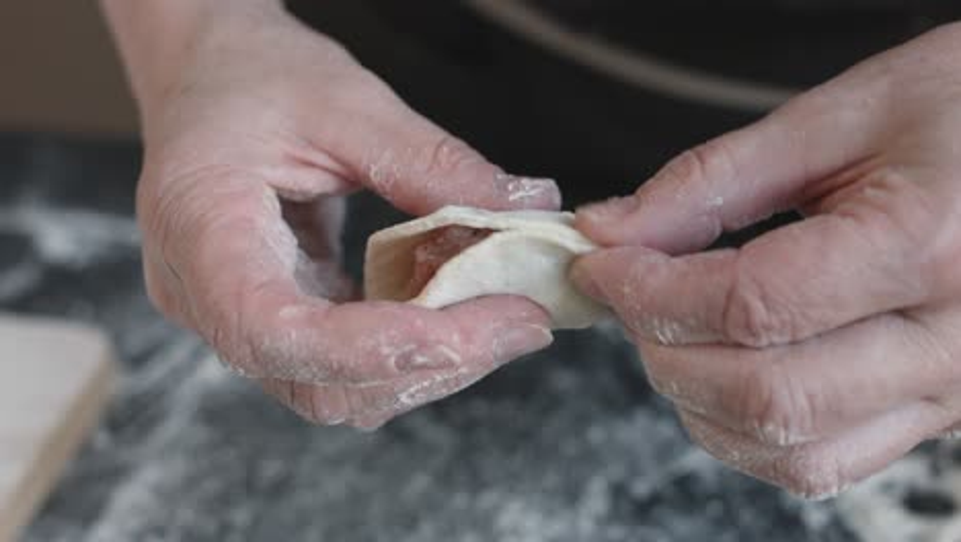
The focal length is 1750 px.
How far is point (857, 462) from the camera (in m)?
0.412
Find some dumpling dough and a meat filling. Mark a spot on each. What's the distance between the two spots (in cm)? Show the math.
Dumpling dough: at (487, 261), depth ≈ 42.1 cm
Meat filling: at (440, 253), depth ≈ 43.8 cm
Gap across the image ≈ 1.2 cm
Depth gap = 43.8 − 42.1 = 1.7 cm
Straight-line distance = √(gap across the image² + depth gap²) = √(1.2² + 1.7²) = 2.1 cm
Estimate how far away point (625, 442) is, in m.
0.569
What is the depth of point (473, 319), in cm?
40.7
